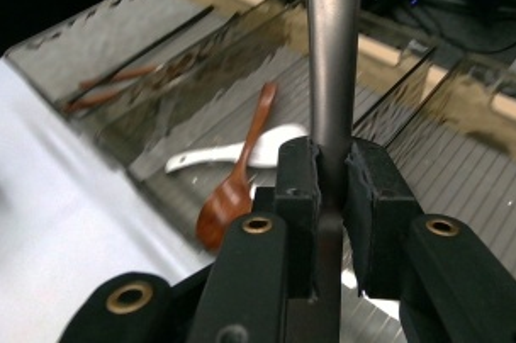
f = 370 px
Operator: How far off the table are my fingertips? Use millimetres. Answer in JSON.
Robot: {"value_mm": 190}
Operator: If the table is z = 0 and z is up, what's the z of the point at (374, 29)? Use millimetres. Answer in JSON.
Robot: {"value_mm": 63}
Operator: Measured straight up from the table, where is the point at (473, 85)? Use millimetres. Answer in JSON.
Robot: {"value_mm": 47}
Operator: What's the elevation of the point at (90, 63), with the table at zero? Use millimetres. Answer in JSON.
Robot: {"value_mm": 22}
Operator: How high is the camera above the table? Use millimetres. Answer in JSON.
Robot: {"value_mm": 283}
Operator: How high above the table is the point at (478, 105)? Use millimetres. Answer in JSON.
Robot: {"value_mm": 31}
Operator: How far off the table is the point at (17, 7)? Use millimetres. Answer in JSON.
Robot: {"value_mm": 24}
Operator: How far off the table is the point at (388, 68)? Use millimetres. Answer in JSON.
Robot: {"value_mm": 27}
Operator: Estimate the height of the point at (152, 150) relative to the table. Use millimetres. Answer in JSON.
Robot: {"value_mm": 0}
